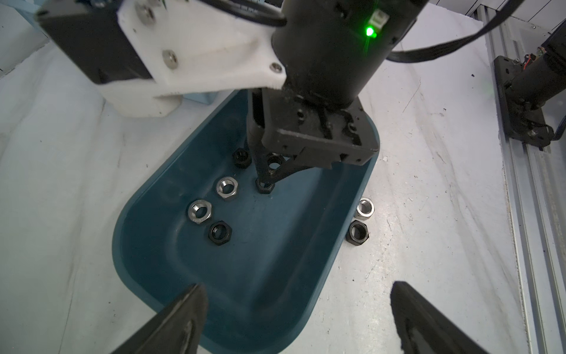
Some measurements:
If the gripper shifted slightly right, as seen from its camera, would its distance to the black nut located at (x=219, y=231) become larger or smaller?
Larger.
Should someone behind the camera, looking the same way, grab the silver nut located at (x=193, y=210) with their right or left hand if they want to reach across their body?
Right.
If the robot was trying to centre the silver nut located at (x=193, y=210), did its aim overshoot to the right?
Yes.
